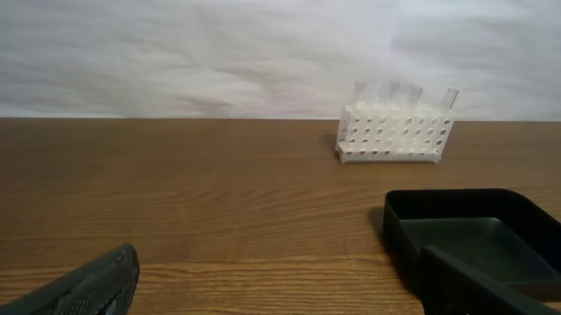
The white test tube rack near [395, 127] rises 9.3 centimetres from the table.
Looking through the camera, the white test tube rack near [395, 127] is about 46.8 centimetres away.
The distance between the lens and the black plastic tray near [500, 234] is 35.5 centimetres.
